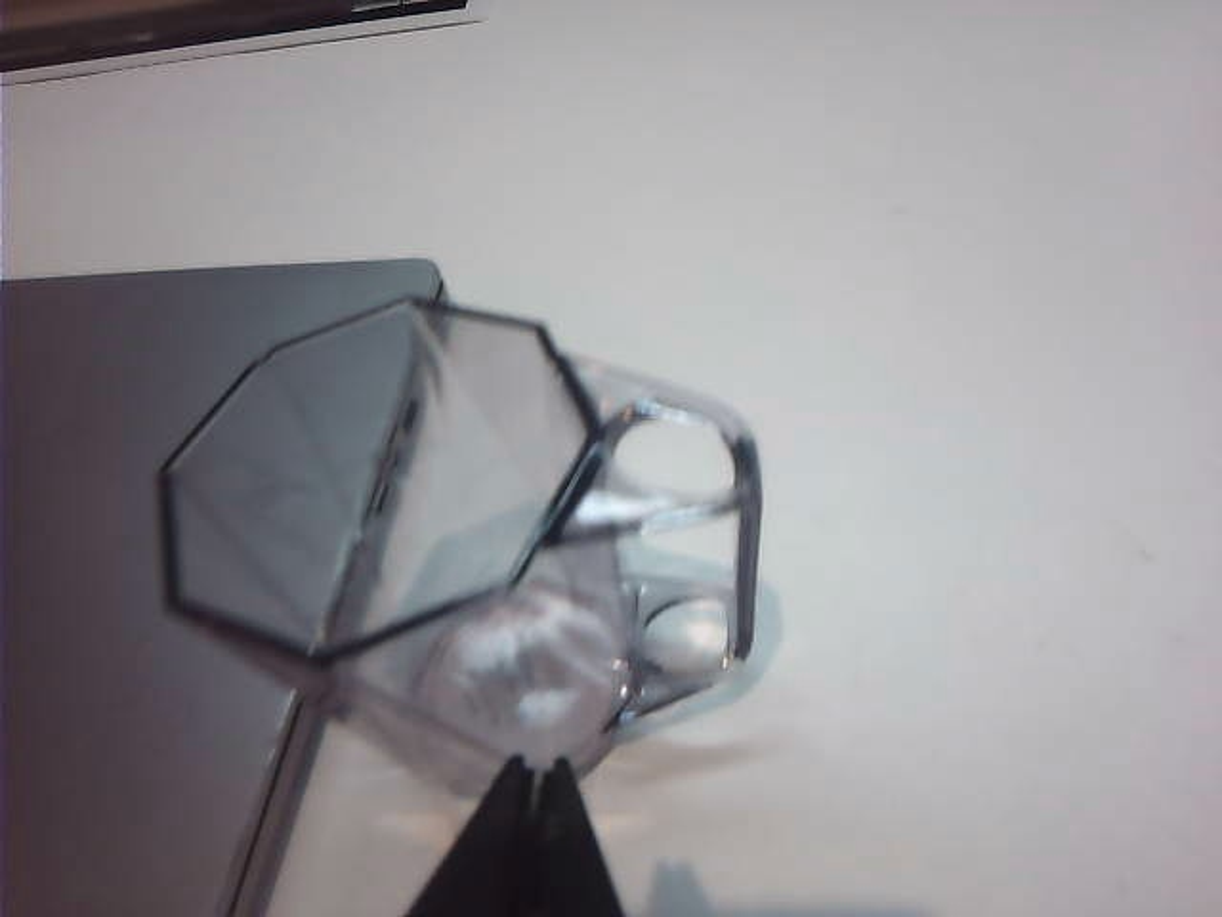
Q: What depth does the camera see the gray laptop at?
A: From the viewpoint of this photo, the gray laptop is 21.8 centimetres away.
